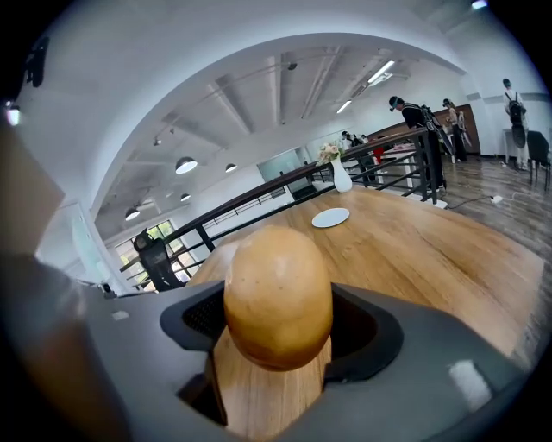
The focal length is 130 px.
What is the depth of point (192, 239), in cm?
644.6
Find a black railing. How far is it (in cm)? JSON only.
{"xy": [252, 195], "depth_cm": 98.9}
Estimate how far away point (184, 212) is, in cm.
649.2
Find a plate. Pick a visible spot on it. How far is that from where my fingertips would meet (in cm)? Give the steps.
Where the fingertips would meet: pixel (268, 278), depth: about 10.7 cm
Plate: pixel (332, 217), depth: about 50.4 cm
Ahead = object depth - fingertip depth = 50.4 - 10.7 = 39.7 cm
Right of the fingertips: about 23.4 cm
Down from the fingertips: about -5.5 cm
Straight-line distance = sqrt(ahead^2 + right^2 + down^2) = sqrt(39.7^2 + 23.4^2 + (-5.5)^2) = 46.4 cm
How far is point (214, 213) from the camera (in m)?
1.057
